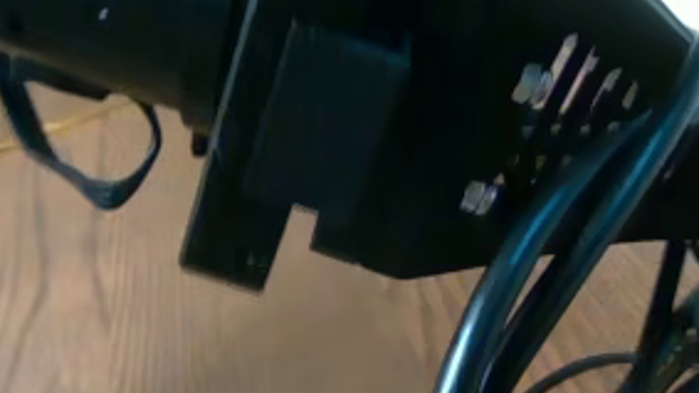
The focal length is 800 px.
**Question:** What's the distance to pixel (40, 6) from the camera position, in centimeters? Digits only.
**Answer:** 12.5

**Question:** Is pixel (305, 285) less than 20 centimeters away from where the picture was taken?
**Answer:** No.

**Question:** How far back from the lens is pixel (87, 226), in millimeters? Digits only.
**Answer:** 709

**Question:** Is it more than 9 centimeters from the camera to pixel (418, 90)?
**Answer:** Yes.

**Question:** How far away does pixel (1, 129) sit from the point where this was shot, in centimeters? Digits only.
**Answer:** 91.7

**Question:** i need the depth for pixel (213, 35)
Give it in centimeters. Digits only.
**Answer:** 12.3

